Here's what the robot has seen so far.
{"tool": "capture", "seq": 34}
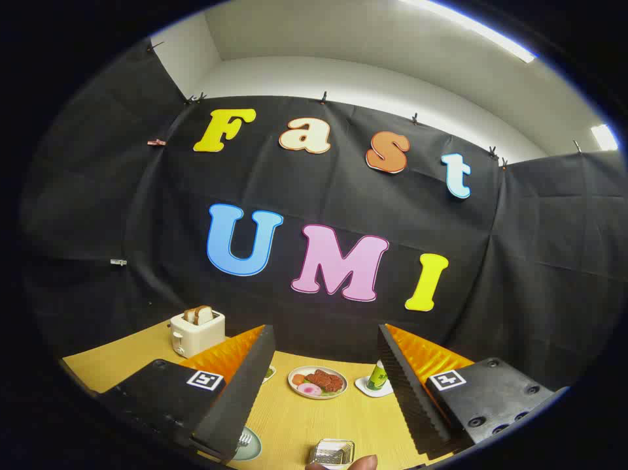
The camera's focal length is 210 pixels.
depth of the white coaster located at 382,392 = 49.4 centimetres
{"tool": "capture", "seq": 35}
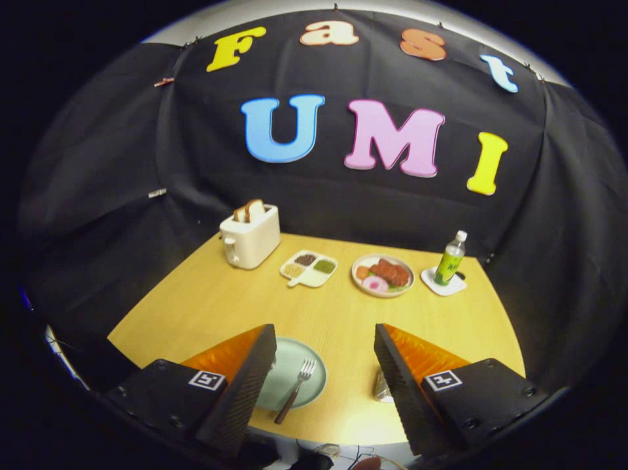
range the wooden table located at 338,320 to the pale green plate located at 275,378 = 23.5 centimetres
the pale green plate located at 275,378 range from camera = 33.8 centimetres
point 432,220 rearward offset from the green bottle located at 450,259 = 27.0 centimetres
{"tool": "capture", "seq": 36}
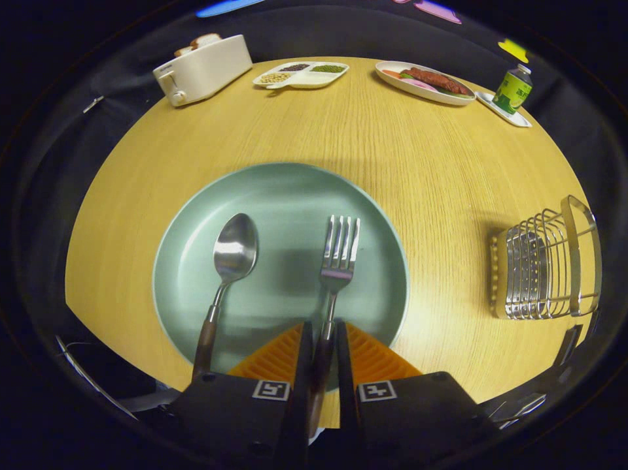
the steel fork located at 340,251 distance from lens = 16.2 centimetres
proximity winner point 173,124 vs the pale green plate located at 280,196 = The pale green plate located at 280,196
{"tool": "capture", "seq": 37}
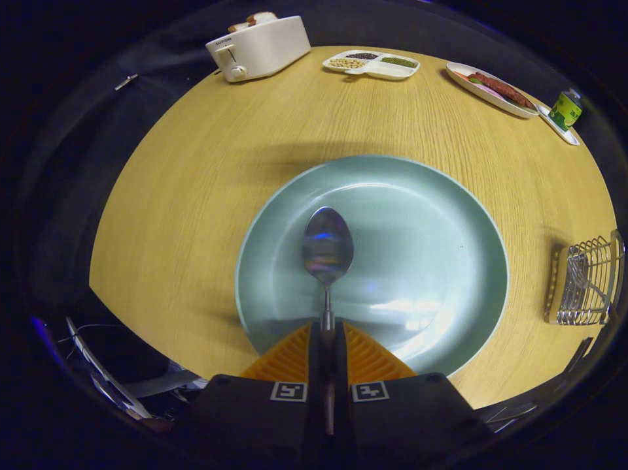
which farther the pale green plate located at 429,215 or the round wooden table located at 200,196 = The round wooden table
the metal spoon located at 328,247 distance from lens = 15.9 centimetres
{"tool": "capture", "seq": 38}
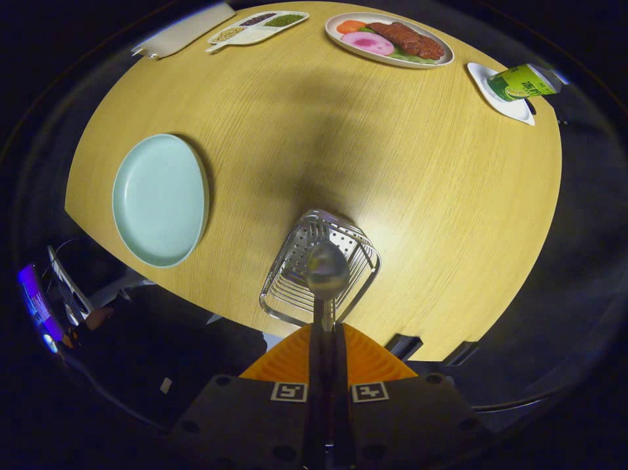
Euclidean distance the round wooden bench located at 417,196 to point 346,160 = 9.9 centimetres
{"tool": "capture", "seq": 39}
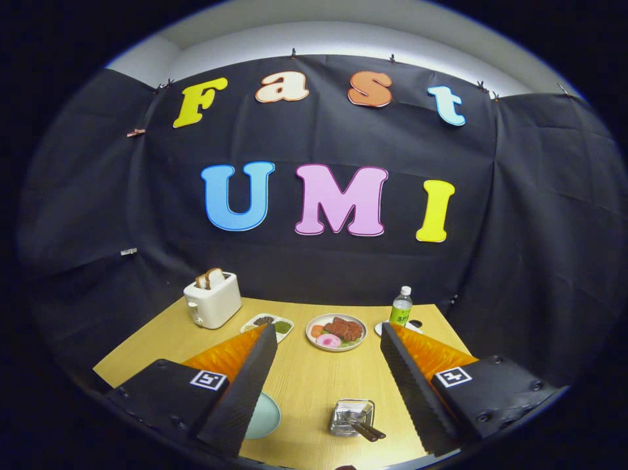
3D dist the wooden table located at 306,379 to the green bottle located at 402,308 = 35.8 centimetres
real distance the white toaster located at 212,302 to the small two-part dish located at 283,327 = 26.7 centimetres
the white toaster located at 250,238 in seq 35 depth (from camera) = 65.9 centimetres
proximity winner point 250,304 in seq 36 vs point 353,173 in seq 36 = Point 250,304 in seq 36
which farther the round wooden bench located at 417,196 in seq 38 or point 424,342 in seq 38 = Point 424,342 in seq 38
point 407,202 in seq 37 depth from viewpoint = 16.6 centimetres
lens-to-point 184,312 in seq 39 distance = 74.9 centimetres
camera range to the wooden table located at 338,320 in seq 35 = 50.0 centimetres
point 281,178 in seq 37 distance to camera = 20.6 centimetres
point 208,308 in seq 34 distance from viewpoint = 70.1 centimetres
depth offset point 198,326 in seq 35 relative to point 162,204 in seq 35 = -44.9 centimetres
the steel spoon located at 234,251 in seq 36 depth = 17.2 centimetres
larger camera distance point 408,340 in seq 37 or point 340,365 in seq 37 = Point 408,340 in seq 37
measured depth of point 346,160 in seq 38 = 23.4 centimetres
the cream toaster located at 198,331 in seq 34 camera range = 56.8 centimetres
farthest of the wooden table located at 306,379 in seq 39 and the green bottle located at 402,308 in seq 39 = The green bottle
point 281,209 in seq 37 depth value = 17.1 centimetres
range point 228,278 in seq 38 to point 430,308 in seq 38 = 30.3 centimetres
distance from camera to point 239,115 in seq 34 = 91.3 centimetres
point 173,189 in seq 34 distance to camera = 90.1 centimetres
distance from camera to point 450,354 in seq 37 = 11.3 centimetres
